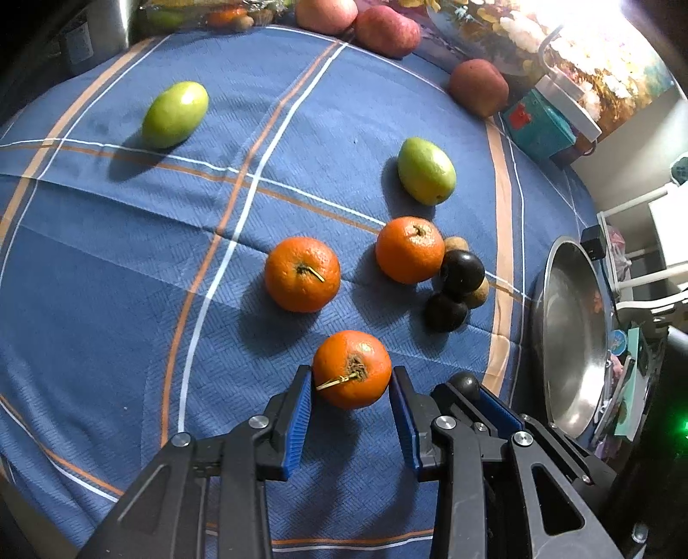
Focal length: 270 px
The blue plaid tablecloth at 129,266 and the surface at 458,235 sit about 219 mm from each other.
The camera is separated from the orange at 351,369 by 109 mm.
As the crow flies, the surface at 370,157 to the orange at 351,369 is 146 mm.
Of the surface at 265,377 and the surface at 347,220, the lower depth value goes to the surface at 265,377.
